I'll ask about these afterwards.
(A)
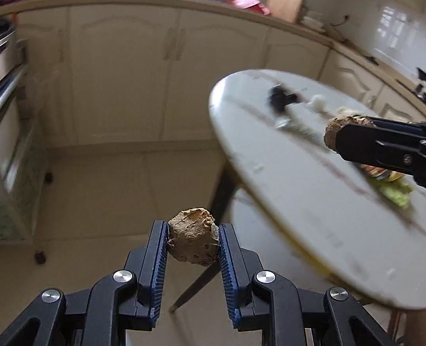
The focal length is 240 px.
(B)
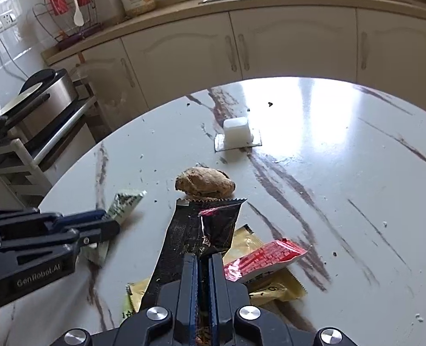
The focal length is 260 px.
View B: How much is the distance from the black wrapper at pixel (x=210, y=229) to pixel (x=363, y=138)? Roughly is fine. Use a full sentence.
The estimated distance from pixel (x=363, y=138) to the black wrapper at pixel (x=210, y=229) is 0.21 m.
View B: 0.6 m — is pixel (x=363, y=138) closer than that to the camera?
Yes
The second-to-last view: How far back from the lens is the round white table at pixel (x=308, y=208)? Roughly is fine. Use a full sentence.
Relative to the camera, the round white table at pixel (x=308, y=208) sits at a depth of 0.24 m.
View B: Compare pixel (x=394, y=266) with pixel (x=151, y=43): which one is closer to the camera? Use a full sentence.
Between pixel (x=394, y=266) and pixel (x=151, y=43), the lens is nearest to pixel (x=394, y=266).
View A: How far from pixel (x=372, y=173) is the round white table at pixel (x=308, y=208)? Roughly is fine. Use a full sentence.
The actual distance between the round white table at pixel (x=308, y=208) and pixel (x=372, y=173) is close to 0.15 m.
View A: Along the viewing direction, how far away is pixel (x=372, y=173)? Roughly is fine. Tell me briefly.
Pixel (x=372, y=173) sits 0.31 m from the camera.
